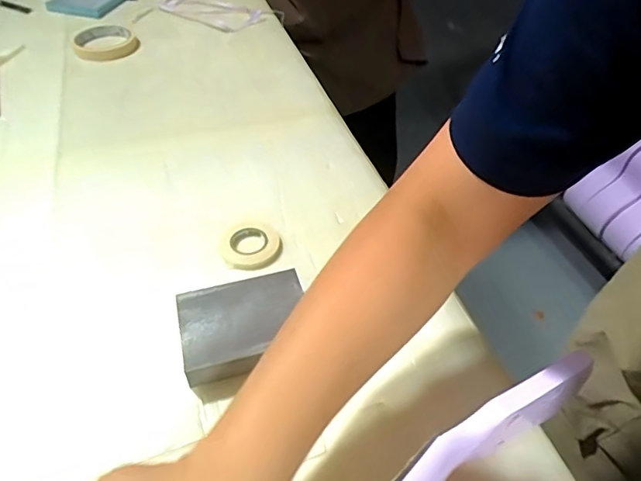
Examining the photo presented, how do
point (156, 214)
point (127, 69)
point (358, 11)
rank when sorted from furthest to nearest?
point (358, 11), point (127, 69), point (156, 214)

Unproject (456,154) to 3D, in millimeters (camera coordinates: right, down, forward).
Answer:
(74, -47, 269)

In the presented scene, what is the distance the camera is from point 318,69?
1073mm

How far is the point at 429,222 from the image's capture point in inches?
10.96

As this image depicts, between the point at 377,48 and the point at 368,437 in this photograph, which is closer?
the point at 368,437

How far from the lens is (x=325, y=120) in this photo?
0.61 meters

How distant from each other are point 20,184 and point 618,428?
636 millimetres

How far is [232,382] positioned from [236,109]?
376mm

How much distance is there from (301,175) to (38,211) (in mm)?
274

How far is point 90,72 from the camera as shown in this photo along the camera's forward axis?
0.66 meters

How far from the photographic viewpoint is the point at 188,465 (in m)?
0.25

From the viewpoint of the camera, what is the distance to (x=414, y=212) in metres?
0.29

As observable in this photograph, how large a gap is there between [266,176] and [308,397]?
1.027 ft

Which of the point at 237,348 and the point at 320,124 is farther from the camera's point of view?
the point at 320,124

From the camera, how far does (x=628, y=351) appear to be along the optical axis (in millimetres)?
412

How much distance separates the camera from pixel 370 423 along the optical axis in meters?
0.35

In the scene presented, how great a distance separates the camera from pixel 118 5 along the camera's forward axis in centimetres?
78.8

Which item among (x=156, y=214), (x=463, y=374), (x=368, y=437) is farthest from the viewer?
(x=156, y=214)

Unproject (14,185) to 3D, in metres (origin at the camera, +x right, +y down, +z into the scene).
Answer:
(-0.322, -0.057, 0.518)

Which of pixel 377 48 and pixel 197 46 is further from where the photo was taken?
pixel 377 48

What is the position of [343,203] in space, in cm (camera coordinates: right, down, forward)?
(2.3, -3.7, 49.6)

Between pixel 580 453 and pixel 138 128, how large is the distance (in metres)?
0.58

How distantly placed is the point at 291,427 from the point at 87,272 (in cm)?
35.2
